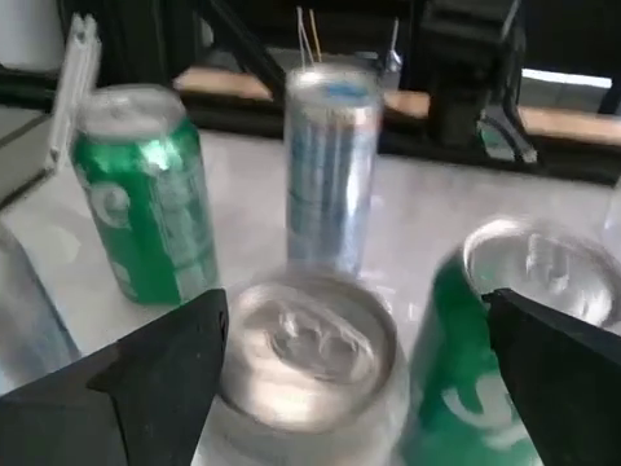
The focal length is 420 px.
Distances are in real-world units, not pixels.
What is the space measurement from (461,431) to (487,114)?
350mm

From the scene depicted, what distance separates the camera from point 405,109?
465 mm

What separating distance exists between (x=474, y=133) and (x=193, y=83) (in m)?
0.36

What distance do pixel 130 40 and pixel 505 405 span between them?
0.47 m

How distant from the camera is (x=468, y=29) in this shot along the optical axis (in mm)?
346

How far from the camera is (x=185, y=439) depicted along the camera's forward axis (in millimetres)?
81

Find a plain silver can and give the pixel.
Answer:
[308,343]

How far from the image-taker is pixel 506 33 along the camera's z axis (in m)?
0.34

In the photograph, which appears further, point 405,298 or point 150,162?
point 405,298

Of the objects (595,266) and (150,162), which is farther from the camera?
(150,162)

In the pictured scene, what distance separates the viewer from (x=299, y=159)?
22.2cm

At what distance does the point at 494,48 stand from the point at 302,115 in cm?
23.1

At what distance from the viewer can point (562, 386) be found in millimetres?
75

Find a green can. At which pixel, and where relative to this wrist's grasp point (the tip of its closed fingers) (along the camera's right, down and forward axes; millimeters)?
(454, 350), offset (33, 19, 25)

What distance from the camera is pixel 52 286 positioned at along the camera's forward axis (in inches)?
11.75

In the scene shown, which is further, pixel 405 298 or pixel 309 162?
pixel 405 298

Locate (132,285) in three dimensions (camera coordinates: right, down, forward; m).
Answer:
(-0.109, 0.032, 0.260)

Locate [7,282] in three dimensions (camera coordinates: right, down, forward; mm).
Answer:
(-85, 14, 118)

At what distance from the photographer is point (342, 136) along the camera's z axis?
0.694 feet
